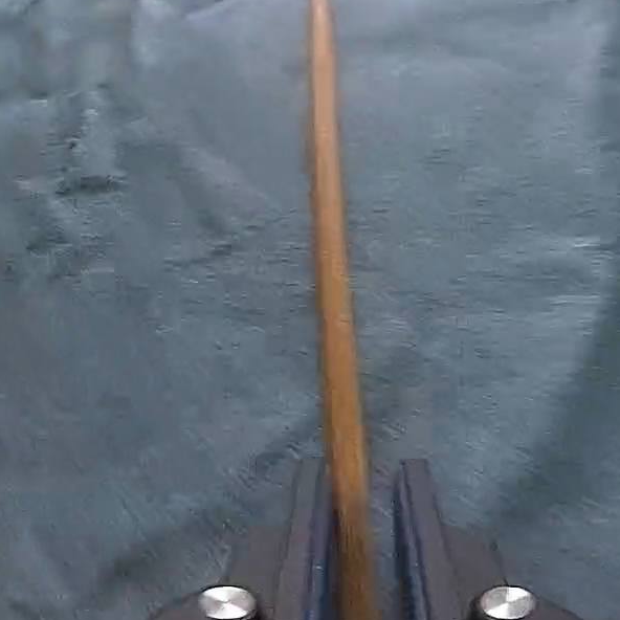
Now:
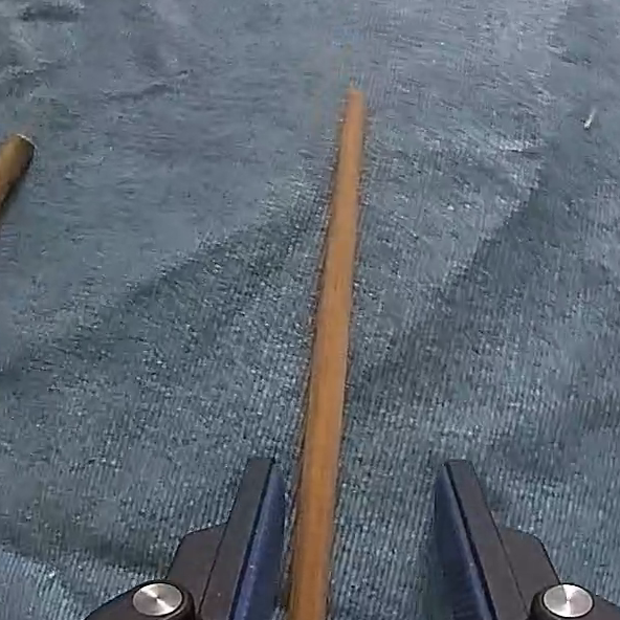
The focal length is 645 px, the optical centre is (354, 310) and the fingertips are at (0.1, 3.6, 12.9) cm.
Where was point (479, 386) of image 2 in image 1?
[614, 477]
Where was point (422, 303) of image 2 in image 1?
[544, 408]
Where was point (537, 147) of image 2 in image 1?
[608, 239]
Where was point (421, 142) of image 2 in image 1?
[501, 259]
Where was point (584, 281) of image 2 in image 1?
out of view
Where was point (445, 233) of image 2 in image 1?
[547, 338]
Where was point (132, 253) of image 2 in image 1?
[243, 422]
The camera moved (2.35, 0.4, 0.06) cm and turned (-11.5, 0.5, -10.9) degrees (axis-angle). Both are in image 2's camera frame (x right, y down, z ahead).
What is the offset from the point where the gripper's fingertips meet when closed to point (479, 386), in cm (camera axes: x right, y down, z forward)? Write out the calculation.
Same point in image 1: (614, 477)
Lens distortion: too large to triangulate
Depth by eye ≈ 13.4 cm
Right of the camera = (x - centre x) × depth / focal length = (479 - 354) × 13.4 / 645 = 2.6 cm
Down from the camera = (y - centre y) × depth / focal length = (386 - 310) × 13.4 / 645 = 1.6 cm
From the fingertips = (right, down, depth) - fingertips = (2.6, 1.6, 13.4) - (0.1, 3.6, 12.9) = (2.5, -2.0, 0.5) cm
Would closing now pinch that exact spot? no
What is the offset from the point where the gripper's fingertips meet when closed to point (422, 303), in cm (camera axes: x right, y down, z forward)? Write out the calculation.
Same point in image 1: (544, 408)
Lens distortion: small
Corrected for the turn = (544, 408) rotated by (11.5, -0.5, 10.9) degrees = (526, 311)
Parallax in x = 526 - 422 = 104 px
Pixels from centre = 526 - 354 = 172 px
Depth = (focal length × move right - pixels from centre × move ahead) / parallax = (645 × 2.35 - 172 × 0.06) / 104 = (1515.75 - 10.32) / 104 = 1505.43 / 104 = 14.5 cm
Right of the camera = (x - centre x) × depth / focal length = (422 - 354) × 14.5 / 645 = 1.5 cm
Down from the camera = (y - centre y) × depth / focal length = (303 - 310) × 14.5 / 645 = -0.2 cm
From the fingertips = (right, down, depth) - fingertips = (1.5, -0.2, 14.5) - (0.1, 3.6, 12.9) = (1.4, -3.8, 1.6) cm
Would closing now pinch that exact spot? no
